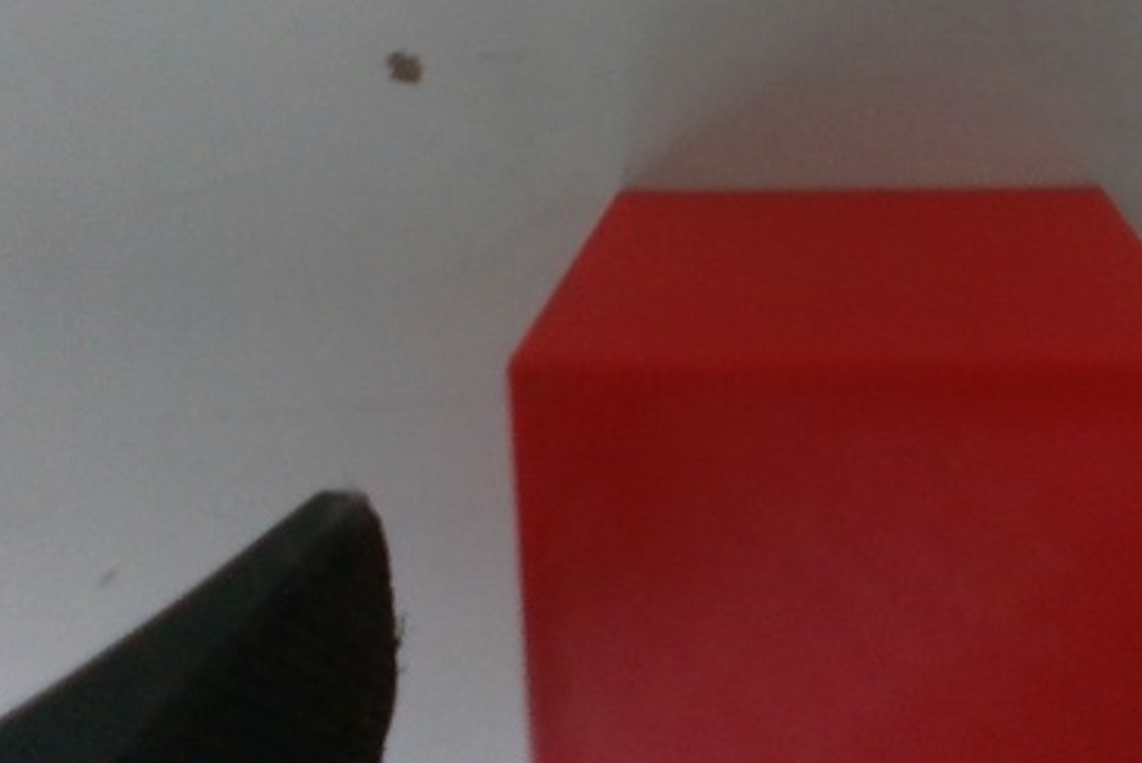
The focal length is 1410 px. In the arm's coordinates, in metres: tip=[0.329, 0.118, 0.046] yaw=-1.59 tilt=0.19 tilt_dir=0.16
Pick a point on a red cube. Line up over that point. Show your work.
Red cube: pixel (867, 488)
Going straight down, the gripper lands at: (807, 613)
Gap right in the picture ≈ 0.004 m
Gap up in the picture ≈ 0.017 m
Picture right, in the arm's axes = (cos(yaw), sin(yaw)) = (cos(-1.59), sin(-1.59)) = (-0.019, -1.000)
Picture up, in the arm's axes = (-sin(yaw), cos(yaw)) = (1.000, -0.019)
Move = gap right * picture right + gap up * picture up = 0.004 * (-0.019, -1.000) + 0.017 * (1.000, -0.019) = (0.017, -0.004) m
Goal = tip + move = (0.329, 0.118) + (0.017, -0.004) = (0.346, 0.114) m
Length of the move = sqrt(0.017^2 + (-0.004)^2) = 0.017 m
Lined up already (within 0.02 m)? 0.017 < 0.02, so yes
